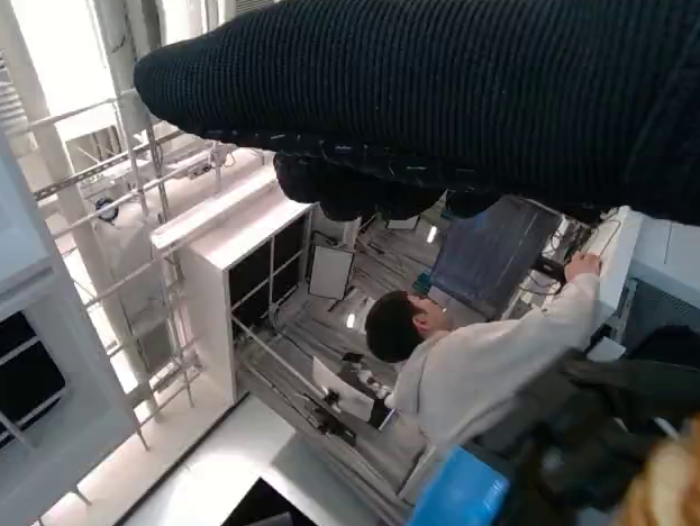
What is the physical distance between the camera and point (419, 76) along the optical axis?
0.065 m

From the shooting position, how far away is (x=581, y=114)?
57 mm

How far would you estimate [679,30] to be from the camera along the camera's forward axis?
0.050 metres

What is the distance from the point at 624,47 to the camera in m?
0.053

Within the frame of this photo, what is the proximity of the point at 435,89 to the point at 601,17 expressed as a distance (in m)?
0.021

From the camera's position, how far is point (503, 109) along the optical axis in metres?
0.062

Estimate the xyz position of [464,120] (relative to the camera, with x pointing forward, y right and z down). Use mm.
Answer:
(65, 16, -20)

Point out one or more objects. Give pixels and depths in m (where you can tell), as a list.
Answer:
- person (483, 355)
- bread (674, 489)
- glove (461, 96): 0.063 m

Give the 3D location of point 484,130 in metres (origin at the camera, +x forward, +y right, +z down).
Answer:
(0.064, 0.019, -0.019)

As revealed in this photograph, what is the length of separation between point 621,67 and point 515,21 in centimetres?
1.5

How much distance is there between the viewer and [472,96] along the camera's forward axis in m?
0.063

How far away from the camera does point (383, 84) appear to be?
0.220ft

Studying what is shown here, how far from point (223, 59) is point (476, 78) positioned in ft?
0.142

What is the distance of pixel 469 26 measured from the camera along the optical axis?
6.1cm
